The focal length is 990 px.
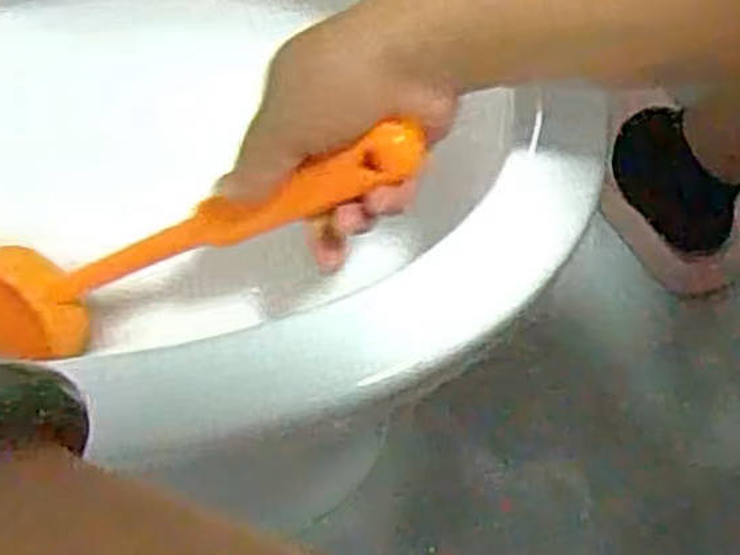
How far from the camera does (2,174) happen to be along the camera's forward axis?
633 mm

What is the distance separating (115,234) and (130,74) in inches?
4.21

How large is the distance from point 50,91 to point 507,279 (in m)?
0.359

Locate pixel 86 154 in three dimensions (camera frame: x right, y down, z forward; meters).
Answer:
(-0.184, -0.080, 0.649)

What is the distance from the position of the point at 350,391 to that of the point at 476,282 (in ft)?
0.229

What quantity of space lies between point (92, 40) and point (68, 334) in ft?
0.599

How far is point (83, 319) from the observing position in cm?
62.2

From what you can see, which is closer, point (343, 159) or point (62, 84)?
point (343, 159)

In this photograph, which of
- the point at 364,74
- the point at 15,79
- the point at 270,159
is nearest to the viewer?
the point at 364,74

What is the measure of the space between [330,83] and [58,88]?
0.284 m

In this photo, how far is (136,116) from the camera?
0.654m

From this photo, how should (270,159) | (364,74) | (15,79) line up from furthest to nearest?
(15,79) → (270,159) → (364,74)

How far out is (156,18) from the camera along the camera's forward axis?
24.32 inches

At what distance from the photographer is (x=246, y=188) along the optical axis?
0.451 meters

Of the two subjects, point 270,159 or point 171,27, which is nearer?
point 270,159

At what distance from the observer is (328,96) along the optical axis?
0.415 meters

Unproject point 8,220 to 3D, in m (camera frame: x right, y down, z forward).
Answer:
(-0.231, -0.036, 0.642)

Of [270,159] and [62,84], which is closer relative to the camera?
[270,159]

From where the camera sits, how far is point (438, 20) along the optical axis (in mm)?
384

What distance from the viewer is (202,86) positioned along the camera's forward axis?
640 mm

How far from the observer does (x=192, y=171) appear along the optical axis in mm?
667

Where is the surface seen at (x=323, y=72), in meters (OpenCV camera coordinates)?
(-0.019, -0.085, 0.414)

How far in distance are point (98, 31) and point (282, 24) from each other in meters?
0.117
